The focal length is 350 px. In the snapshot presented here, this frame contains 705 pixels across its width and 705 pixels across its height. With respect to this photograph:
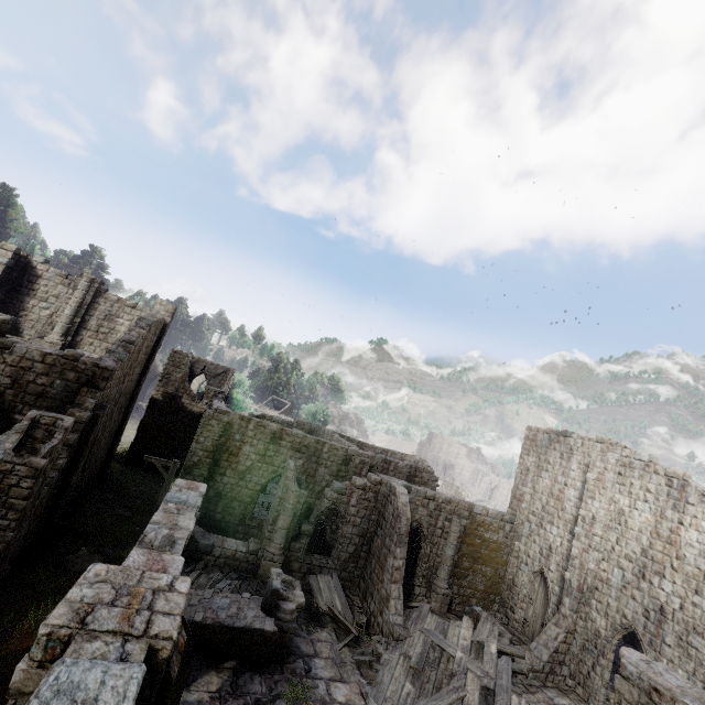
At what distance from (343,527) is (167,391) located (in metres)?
21.9

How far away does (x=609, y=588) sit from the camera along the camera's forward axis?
16.9 metres

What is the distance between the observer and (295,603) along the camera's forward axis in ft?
43.1

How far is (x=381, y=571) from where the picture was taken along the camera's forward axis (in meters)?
17.2

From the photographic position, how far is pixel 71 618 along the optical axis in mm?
3703

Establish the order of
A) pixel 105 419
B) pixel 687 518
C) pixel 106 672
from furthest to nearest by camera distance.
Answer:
pixel 105 419
pixel 687 518
pixel 106 672

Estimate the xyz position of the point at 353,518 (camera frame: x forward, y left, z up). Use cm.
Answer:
(1934, -3, -910)

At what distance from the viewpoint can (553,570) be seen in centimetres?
1970

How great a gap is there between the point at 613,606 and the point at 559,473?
6695mm

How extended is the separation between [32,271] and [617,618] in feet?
126

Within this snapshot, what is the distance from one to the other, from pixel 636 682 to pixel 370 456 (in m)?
17.6

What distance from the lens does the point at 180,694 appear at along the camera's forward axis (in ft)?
25.1

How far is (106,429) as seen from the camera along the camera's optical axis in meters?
21.2

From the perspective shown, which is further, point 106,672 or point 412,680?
point 412,680

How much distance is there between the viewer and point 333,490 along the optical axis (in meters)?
19.2

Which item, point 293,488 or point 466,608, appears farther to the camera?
point 466,608

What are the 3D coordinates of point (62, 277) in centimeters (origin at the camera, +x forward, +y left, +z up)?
(2386, 1965, 511)

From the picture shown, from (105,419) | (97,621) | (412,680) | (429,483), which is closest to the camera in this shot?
(97,621)

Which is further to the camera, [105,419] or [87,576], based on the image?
[105,419]

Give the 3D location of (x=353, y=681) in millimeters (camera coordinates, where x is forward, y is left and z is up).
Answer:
(12641, -20, -11791)

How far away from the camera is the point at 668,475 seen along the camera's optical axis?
1628 cm

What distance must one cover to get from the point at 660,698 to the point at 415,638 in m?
10.2

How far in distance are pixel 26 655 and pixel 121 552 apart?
1614 centimetres
